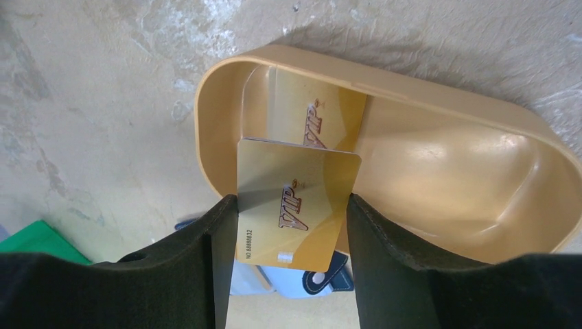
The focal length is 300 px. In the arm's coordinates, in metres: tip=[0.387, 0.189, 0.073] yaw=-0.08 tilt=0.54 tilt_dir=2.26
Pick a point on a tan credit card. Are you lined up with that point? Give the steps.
Tan credit card: pixel (296, 177)
Going straight down, the gripper lands at: (293, 199)
Offset right in the picture ≈ 0.004 m
Offset up in the picture ≈ 0.017 m
Picture right, in the arm's axes = (cos(yaw), sin(yaw)) = (cos(-0.08), sin(-0.08)) = (0.997, -0.080)
Picture up, in the arm's axes = (-sin(yaw), cos(yaw)) = (0.080, 0.997)
Move = offset right · picture right + offset up · picture up = 0.004 · (0.997, -0.080) + 0.017 · (0.080, 0.997) = (0.005, 0.017) m
New position = tip + move = (0.387, 0.189) + (0.005, 0.017) = (0.392, 0.206) m
Length of the move = √(0.005² + 0.017²) = 0.018 m
Lined up (within 0.02 m)? 0.018 < 0.02, so yes
